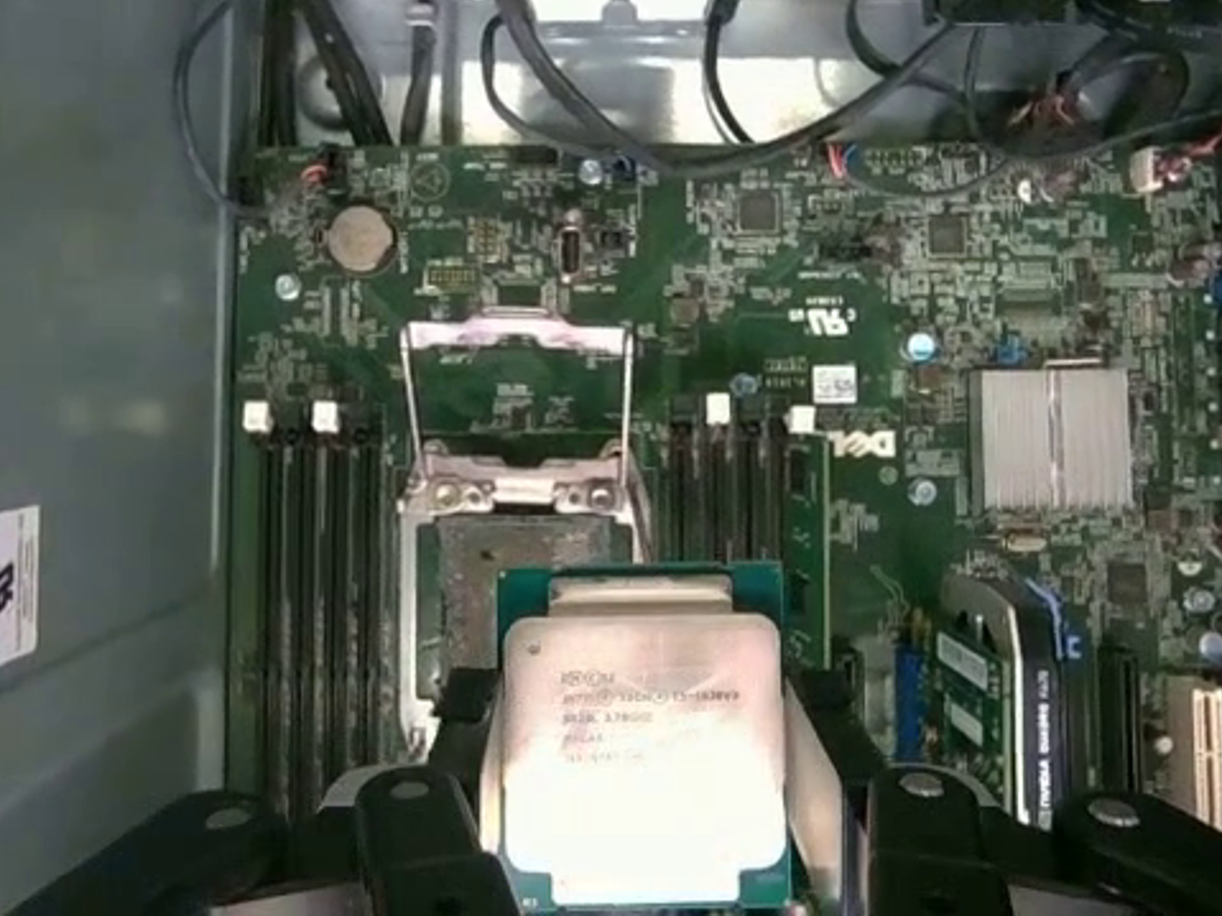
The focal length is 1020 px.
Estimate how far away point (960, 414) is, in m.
0.308
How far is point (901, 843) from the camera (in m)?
0.099
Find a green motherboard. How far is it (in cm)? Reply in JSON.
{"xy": [815, 317], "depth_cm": 31.1}
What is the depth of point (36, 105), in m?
0.207
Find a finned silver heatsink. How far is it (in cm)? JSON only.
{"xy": [1054, 424], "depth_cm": 29.8}
